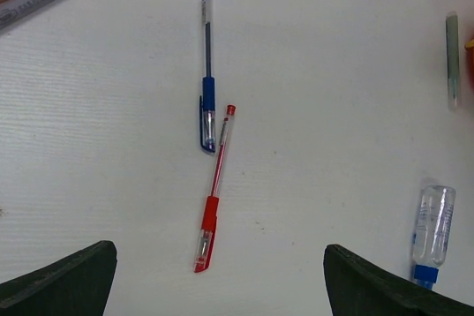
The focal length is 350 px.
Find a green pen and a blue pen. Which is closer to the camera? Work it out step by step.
Green pen: pixel (452, 37), depth ≈ 41.7 cm
Blue pen: pixel (207, 105), depth ≈ 29.5 cm
Depths: 29.5 < 41.7
Closer: blue pen
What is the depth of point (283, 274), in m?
0.325
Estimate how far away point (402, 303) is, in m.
0.083
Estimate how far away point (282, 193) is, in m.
0.327
